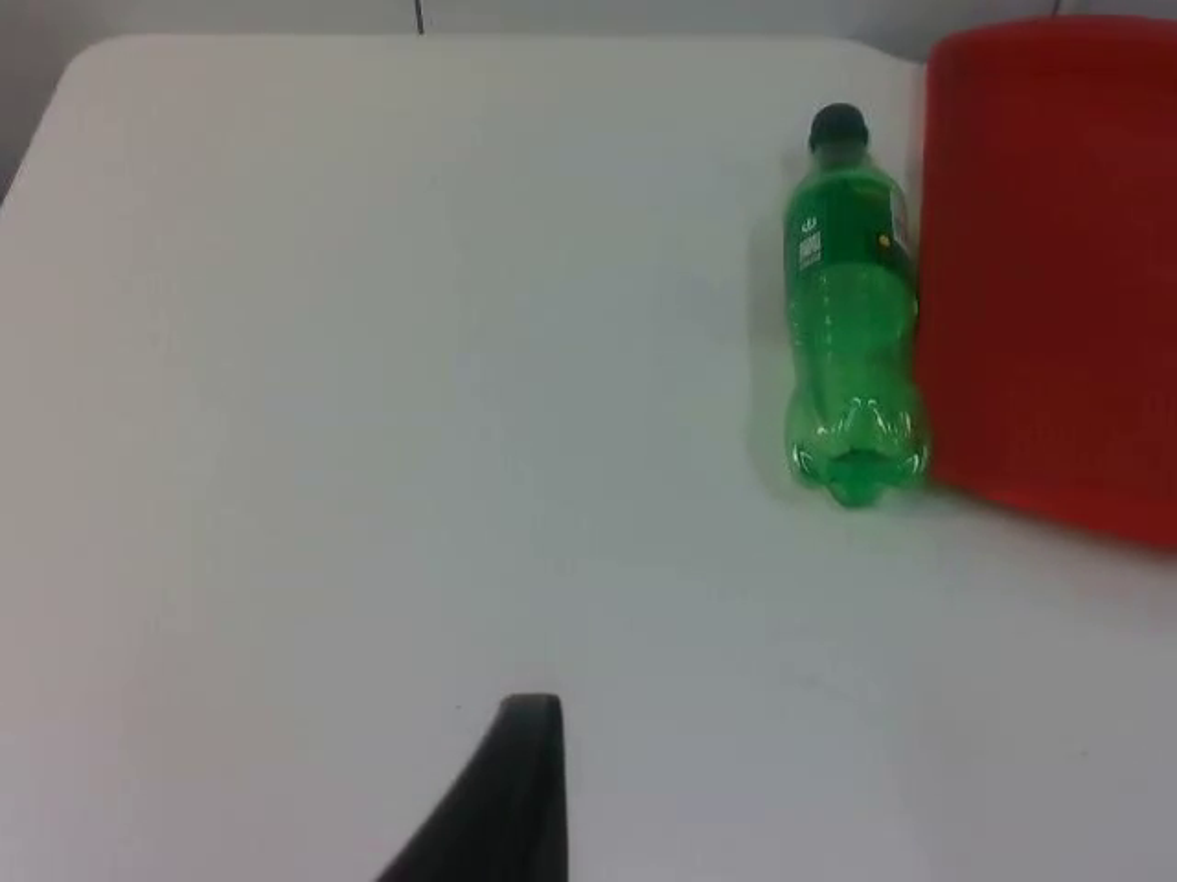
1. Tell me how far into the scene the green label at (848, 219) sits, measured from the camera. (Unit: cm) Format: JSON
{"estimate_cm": 53}
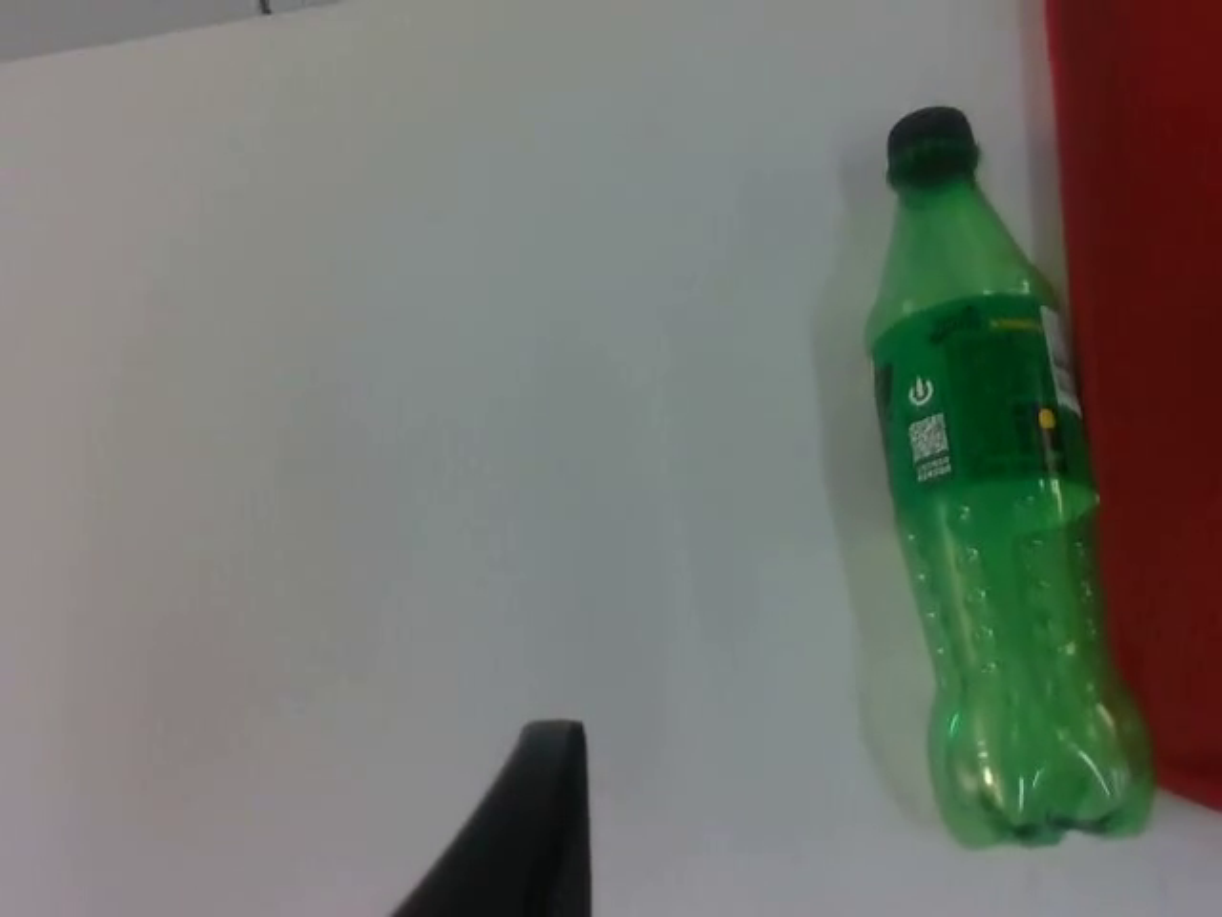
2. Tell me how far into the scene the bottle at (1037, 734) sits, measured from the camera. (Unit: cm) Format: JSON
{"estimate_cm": 32}
